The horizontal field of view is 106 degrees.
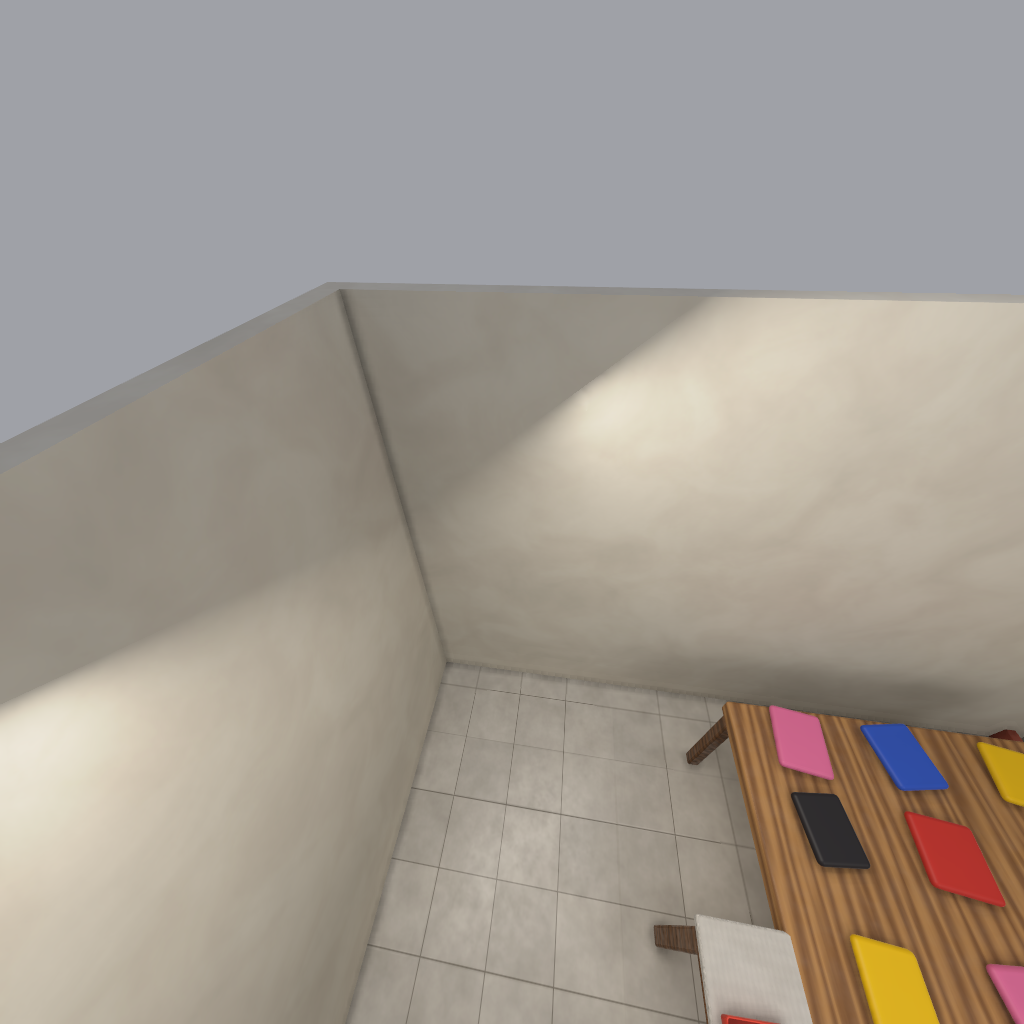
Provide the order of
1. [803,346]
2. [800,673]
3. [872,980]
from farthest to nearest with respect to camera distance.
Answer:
1. [800,673]
2. [872,980]
3. [803,346]

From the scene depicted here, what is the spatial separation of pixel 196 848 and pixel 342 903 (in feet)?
3.43

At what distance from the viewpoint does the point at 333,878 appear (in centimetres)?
138.7

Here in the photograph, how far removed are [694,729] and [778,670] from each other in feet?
2.05

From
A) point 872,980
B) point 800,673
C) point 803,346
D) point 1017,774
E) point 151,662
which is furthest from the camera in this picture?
point 800,673

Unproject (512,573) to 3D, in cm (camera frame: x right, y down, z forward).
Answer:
(0.3, 30.8, 191.7)

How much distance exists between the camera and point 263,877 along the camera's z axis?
39.95 inches

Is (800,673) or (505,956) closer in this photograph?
(505,956)

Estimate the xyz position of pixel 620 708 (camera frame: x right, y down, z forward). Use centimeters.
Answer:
(70.2, 127.1, 247.4)

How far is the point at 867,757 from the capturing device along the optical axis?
1.62 meters

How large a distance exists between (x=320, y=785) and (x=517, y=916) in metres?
1.33

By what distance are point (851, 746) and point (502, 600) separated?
166.6 centimetres

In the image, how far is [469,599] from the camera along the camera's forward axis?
213.4 centimetres

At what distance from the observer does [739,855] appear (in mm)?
1949

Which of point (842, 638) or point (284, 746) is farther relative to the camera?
point (842, 638)

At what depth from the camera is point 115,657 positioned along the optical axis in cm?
61.8

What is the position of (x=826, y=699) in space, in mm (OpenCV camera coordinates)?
(1900, 1133, 2310)

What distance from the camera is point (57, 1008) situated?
22.91 inches

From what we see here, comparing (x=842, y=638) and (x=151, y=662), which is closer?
(x=151, y=662)

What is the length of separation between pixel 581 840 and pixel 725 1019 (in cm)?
95.8

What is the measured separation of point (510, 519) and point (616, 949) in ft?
6.57

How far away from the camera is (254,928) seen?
3.273ft

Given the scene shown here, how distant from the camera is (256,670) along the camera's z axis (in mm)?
925
